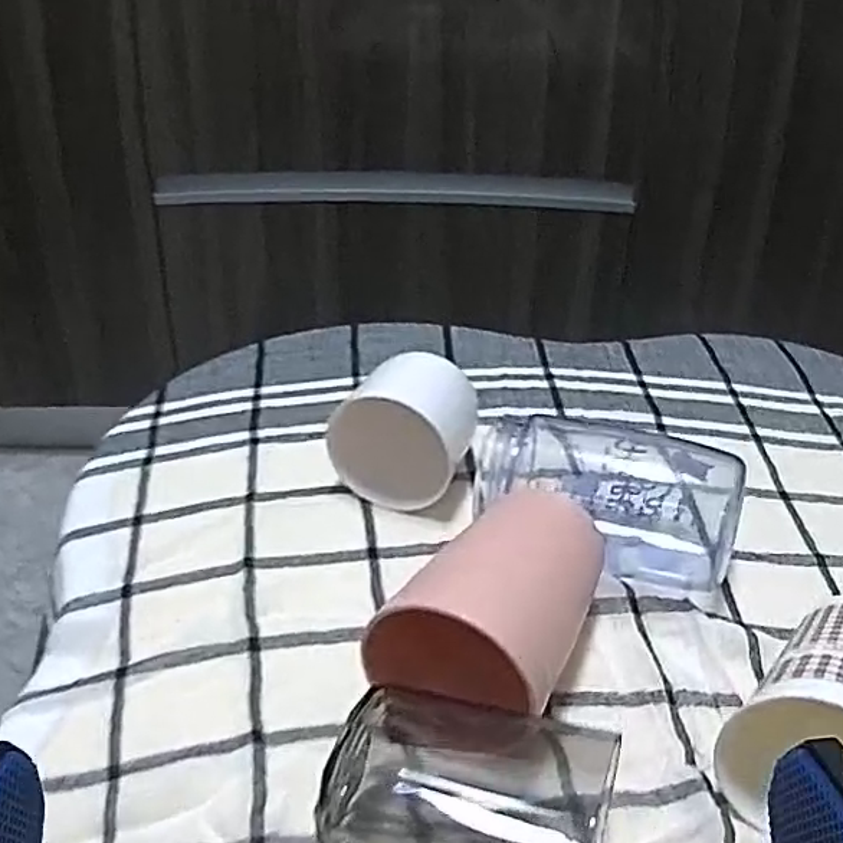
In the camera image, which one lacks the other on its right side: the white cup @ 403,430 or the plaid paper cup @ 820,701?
the plaid paper cup
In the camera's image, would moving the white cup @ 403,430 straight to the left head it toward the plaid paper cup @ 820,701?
no
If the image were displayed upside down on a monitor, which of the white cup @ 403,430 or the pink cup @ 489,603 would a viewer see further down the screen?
the white cup
